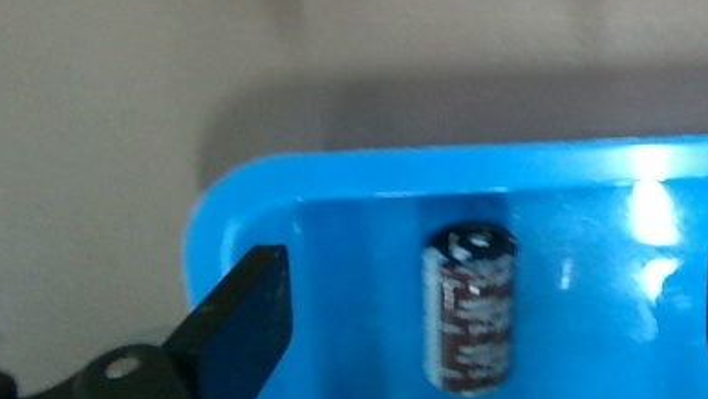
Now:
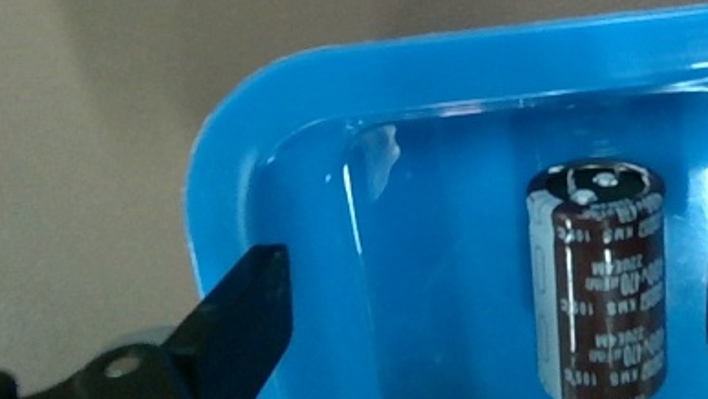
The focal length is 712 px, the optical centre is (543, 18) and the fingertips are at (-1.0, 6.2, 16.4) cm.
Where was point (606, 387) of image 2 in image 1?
[468, 379]
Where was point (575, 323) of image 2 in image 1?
[448, 338]
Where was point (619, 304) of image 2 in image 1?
[478, 327]
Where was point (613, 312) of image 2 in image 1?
[474, 332]
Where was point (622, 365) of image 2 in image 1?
[479, 366]
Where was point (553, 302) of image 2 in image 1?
[435, 323]
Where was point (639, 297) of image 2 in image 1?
[493, 323]
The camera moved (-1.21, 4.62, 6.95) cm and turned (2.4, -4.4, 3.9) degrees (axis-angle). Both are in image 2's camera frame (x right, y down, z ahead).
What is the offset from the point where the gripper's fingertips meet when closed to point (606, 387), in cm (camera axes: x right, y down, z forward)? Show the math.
In image 1: (468, 379)
Lens distortion: small
With the camera's turn undone = (468, 379) rotated by (-2.4, 4.4, -3.9) degrees = (548, 418)
Disparity in x = 548 - 606 = -58 px
Pixels from centre = 548 - 543 = 5 px
Depth = (focal length * move right - pixels from centre * move ahead) / disparity = (712 * (-1.21) - 5 * 6.95) / (-58) = (-861.52 - 34.75) / (-58) = -896.27 / (-58) = 15.5 cm
Right of the camera = (x - centre x) * depth / focal length = (606 - 543) * 15.5 / 712 = 1.4 cm
Down from the camera = (y - centre y) * depth / focal length = (387 - 18) * 15.5 / 712 = 8.0 cm
Offset = (right, down, depth) - fingertips = (1.4, 8.0, 15.5) - (-1.0, 6.2, 16.4) = (2.4, 1.8, -0.9) cm
Between the fingers? no
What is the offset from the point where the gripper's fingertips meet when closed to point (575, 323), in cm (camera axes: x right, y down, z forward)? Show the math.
In image 1: (448, 338)
Lens distortion: small
With the camera's turn undone = (448, 338) rotated by (-2.4, 4.4, -3.9) degrees = (525, 376)
Disparity in y = 376 - 323 = 53 px
Pixels from centre = 376 - 18 = 358 px
Depth = (focal length * move down - pixels from centre * move ahead) / disparity = (712 * 4.62 - 358 * 6.95) / 53 = (3289.44 - 2488.1) / 53 = 801.34 / 53 = 15.1 cm
Right of the camera = (x - centre x) * depth / focal length = (575 - 543) * 15.1 / 712 = 0.7 cm
Down from the camera = (y - centre y) * depth / focal length = (323 - 18) * 15.1 / 712 = 6.5 cm
Offset = (right, down, depth) - fingertips = (0.7, 6.5, 15.1) - (-1.0, 6.2, 16.4) = (1.7, 0.3, -1.3) cm
Between the fingers? yes
